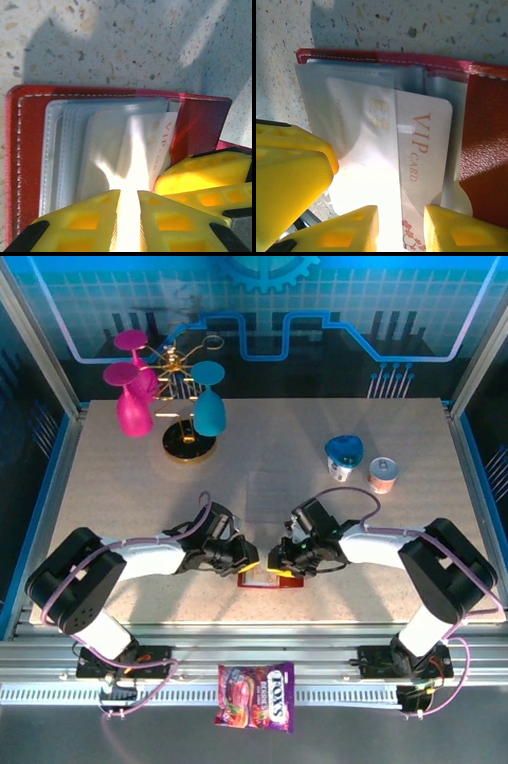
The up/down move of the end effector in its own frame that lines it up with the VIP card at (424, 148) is 0.03 metres up.
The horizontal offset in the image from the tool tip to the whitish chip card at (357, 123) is 0.02 metres to the left.
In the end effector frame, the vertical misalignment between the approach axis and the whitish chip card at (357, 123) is 0.03 metres up.
